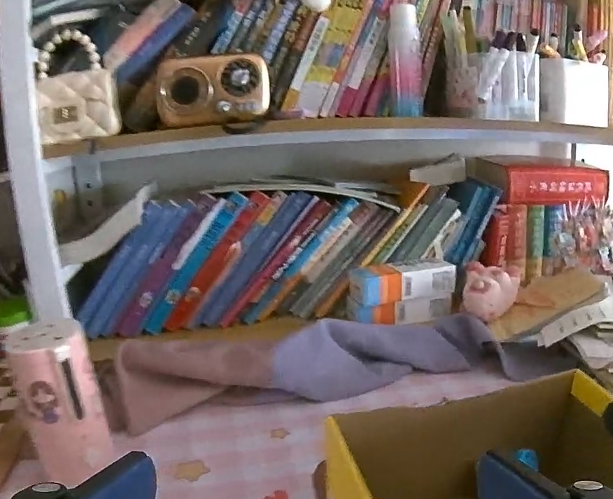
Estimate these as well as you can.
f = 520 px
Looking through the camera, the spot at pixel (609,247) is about seventy-five centimetres away.
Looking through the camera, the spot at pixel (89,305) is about seventy-one centimetres away.
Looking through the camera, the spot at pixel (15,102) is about fifty-five centimetres away.
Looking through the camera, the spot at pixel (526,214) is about eighty centimetres away.
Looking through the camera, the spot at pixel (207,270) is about seventy-two centimetres away.
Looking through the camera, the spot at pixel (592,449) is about thirty-eight centimetres away.
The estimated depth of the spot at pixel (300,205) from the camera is seventy-three centimetres.
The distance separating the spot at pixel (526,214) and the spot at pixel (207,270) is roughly fifty-one centimetres.
